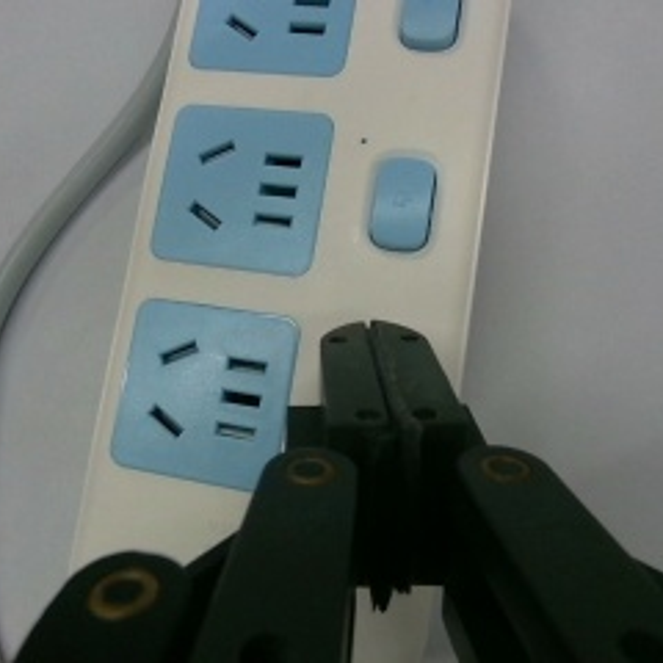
Taking the camera as the origin, where is the blue switch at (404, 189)? Express it as x, y, z in centimeters along x right, y up, z forward.

(1.6, 2.7, 11.5)

Assuming the axes x right, y up, z forward, what is the location of the power strip in centimeters relative to the camera?

(-0.2, 2.3, 11.9)

